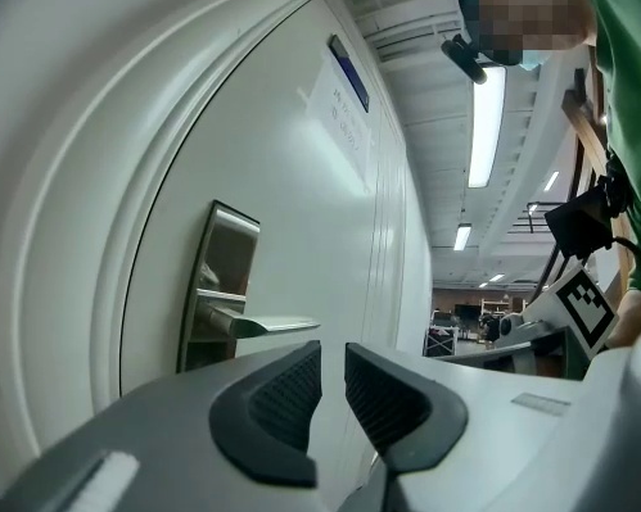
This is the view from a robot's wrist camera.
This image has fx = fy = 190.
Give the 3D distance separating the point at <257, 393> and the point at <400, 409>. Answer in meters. 0.054
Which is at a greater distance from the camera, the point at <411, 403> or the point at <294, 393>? point at <294, 393>
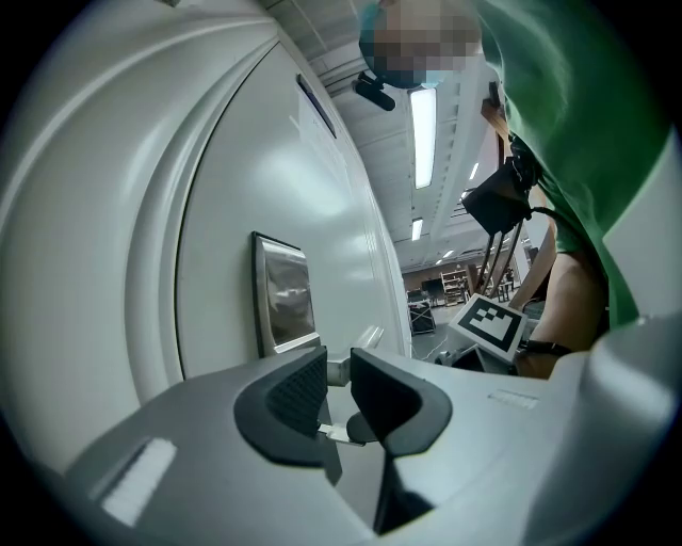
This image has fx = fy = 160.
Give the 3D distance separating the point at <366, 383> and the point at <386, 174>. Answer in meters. 1.978
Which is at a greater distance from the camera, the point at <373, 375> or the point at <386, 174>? point at <386, 174>
